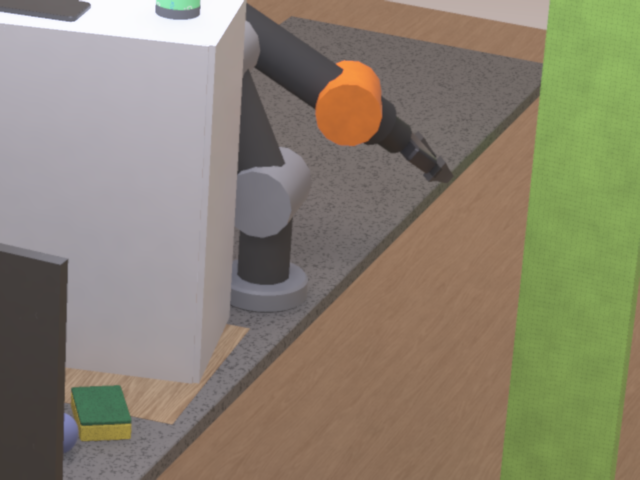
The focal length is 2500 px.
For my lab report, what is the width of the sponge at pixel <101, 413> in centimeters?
To fit around the sponge at pixel <101, 413>, the fingers should spread 7 cm.
